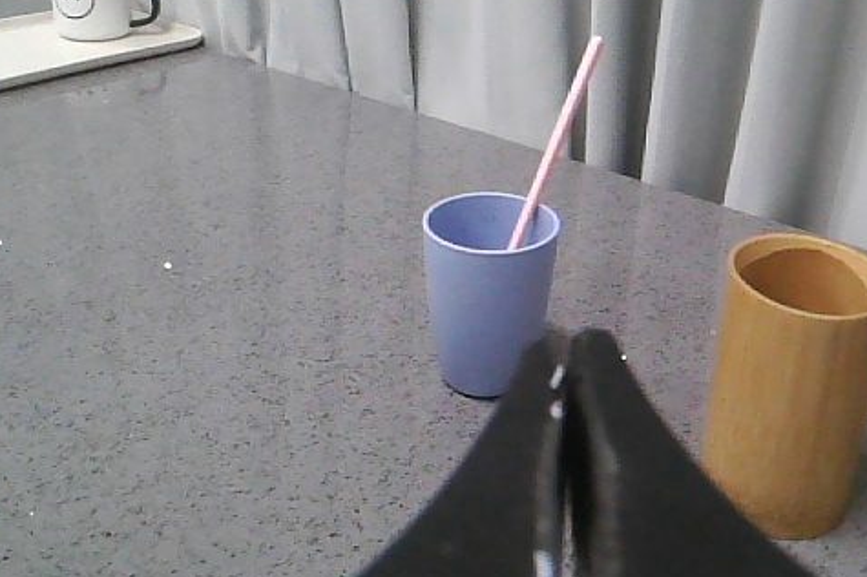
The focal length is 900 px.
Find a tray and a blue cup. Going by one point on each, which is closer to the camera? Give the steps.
Tray: pixel (26, 52), depth ≈ 105.9 cm
Blue cup: pixel (488, 293), depth ≈ 49.2 cm
Depths: 49.2 < 105.9
Closer to the camera: blue cup
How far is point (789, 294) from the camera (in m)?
0.479
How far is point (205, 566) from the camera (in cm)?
40.8
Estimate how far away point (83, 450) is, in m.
0.470
